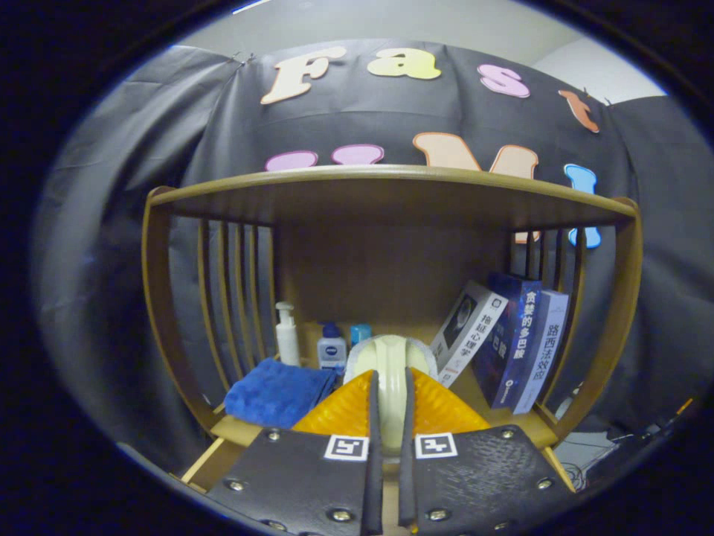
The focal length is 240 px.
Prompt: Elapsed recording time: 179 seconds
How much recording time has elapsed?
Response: The elapsed recording time is 179 seconds.

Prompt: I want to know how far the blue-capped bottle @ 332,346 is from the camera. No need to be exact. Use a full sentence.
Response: The distance from the camera to the blue-capped bottle @ 332,346 comes out to 18 inches.

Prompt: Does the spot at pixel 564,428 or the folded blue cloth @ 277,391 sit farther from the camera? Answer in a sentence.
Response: Of the spot at pixel 564,428 and the folded blue cloth @ 277,391, the one farther from the camera is the folded blue cloth @ 277,391.

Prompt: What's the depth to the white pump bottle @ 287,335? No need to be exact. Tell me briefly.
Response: The depth of the white pump bottle @ 287,335 is 18 inches.

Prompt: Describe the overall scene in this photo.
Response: A gripper with orange fingers and black-and-white square markers reaches towards a wooden shelf, holding or touching a pale rounded object. The shelf holds some toiletries, a piece of fabric and several books. Behind it hangs a dark curtain decorated with large colourful letters.

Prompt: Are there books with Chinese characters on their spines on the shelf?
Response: Yes, several books on the right side of the shelf have Chinese characters on their spines.

